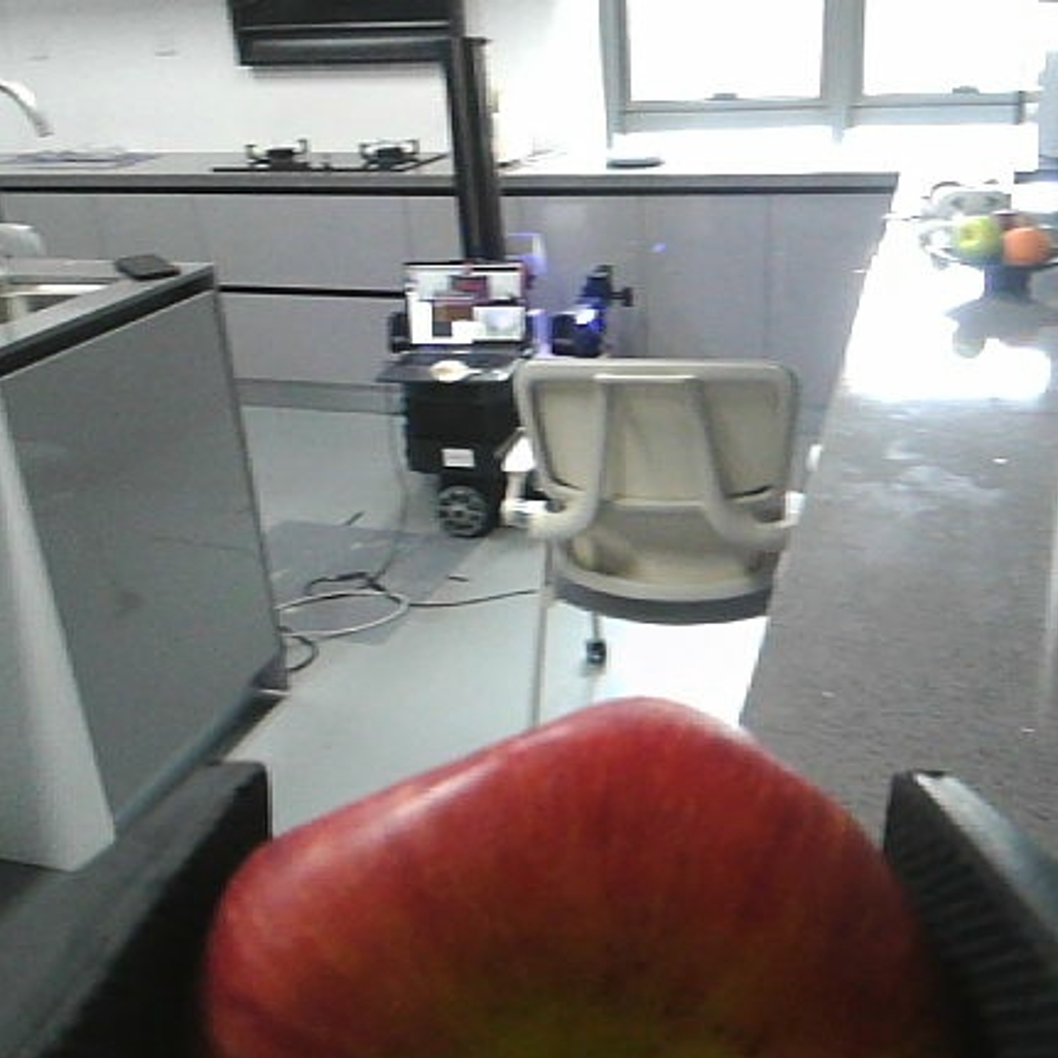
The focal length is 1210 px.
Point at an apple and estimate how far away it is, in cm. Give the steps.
Position in the image: (600, 946)
Endpoints: (212, 938), (921, 938)
Span in pixels = 921 - 212 = 709 px
Physical span ≈ 5.7 cm
Distance from the camera = focal length * physical span / span in pixels = 1210 * 5.7 / 709 = 9.7 cm
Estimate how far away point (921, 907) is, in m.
0.103
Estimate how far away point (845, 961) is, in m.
0.095
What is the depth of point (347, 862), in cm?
9.3
